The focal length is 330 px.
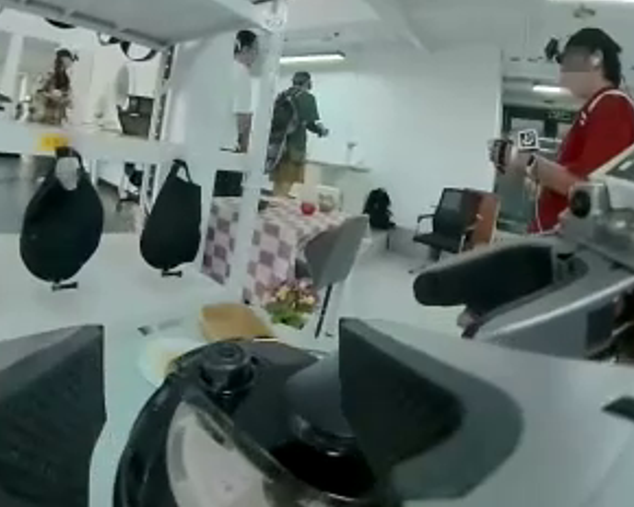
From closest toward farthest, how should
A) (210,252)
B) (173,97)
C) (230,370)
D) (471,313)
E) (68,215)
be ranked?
1. (230,370)
2. (471,313)
3. (68,215)
4. (173,97)
5. (210,252)

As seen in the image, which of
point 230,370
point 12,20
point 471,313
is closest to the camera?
point 230,370

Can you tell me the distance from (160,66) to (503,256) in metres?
1.40

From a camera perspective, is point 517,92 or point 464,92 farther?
point 517,92

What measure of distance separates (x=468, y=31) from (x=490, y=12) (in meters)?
0.76

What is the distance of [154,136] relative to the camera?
3.842 feet

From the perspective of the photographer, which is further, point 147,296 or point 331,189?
point 331,189

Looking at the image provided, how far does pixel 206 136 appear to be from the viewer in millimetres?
1249

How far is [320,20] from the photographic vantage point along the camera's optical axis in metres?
3.41

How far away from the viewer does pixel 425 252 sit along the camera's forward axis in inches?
171.56

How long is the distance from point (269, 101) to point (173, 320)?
26.05 inches

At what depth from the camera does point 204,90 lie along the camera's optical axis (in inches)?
45.62

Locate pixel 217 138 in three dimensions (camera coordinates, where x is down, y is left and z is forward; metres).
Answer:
(-0.481, 0.411, 1.298)

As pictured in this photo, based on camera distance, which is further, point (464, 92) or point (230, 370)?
point (464, 92)

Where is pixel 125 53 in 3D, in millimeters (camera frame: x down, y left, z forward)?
(-789, 746, 1006)

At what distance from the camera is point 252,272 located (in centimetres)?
142.5

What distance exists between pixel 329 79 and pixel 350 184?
159.6 centimetres

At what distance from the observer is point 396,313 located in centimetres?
280.9

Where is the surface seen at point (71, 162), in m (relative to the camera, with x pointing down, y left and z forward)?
(-0.145, 0.433, 0.466)

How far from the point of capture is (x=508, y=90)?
14.643ft

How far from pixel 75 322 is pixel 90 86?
4109 mm

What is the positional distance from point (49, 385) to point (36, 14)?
50.03 inches

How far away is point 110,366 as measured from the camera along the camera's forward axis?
19.76 inches
